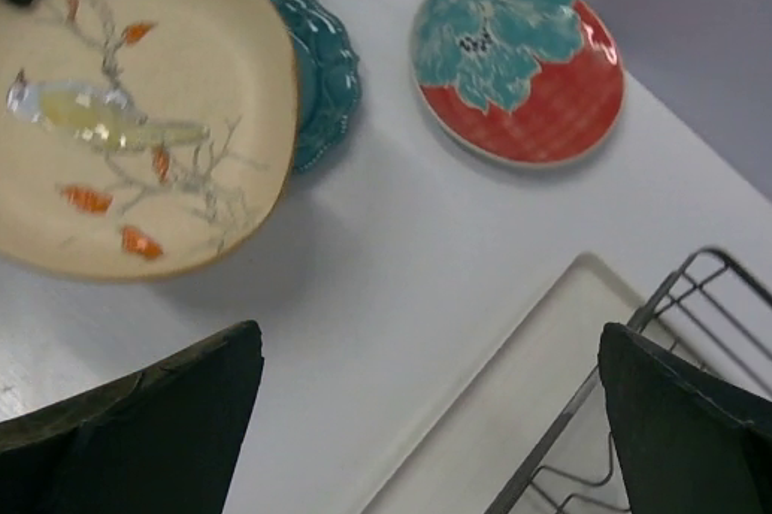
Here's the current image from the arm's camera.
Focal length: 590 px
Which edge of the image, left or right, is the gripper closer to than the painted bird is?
right
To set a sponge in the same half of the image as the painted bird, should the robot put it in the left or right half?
left
